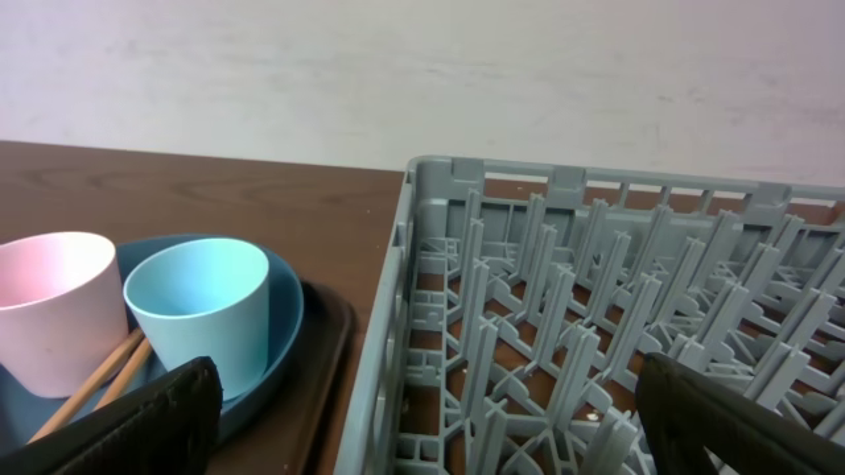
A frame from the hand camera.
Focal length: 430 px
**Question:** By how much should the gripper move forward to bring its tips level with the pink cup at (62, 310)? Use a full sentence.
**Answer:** Along where the gripper points, the separation between its tips and the pink cup at (62, 310) is 117 mm.

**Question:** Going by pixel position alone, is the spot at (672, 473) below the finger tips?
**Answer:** Yes.

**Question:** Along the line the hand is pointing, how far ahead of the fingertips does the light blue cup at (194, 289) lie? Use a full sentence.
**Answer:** Counting only the direction the gripper points, the light blue cup at (194, 289) is ahead of the jaw tips by 166 mm.

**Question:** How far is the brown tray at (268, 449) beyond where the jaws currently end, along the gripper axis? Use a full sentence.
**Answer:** Projected onto the approach axis, the distance from the fingertips to the brown tray at (268, 449) comes to 100 mm.

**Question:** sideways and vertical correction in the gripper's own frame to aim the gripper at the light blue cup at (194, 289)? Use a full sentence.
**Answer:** In the tool frame, pointing the fingers straight at the light blue cup at (194, 289) calls for a shift of 147 mm left and 76 mm down.

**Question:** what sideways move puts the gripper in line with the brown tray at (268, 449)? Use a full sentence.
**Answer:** The lateral shift required before the jaws line up with the brown tray at (268, 449) is 87 mm left.

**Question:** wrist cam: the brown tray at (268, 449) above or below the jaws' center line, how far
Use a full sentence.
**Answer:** In the wrist camera image, the vertical offset of the brown tray at (268, 449) from the gripper's pointing line is 143 mm down.

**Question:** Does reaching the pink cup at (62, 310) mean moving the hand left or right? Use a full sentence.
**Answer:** Horizontally, the pink cup at (62, 310) is offset from the gripper to the left.

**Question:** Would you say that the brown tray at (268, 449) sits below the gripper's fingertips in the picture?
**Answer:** Yes.

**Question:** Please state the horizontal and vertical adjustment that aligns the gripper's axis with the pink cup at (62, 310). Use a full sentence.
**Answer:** The sideways and vertical offset from the gripper's axis to the pink cup at (62, 310) is 191 mm left and 60 mm down.

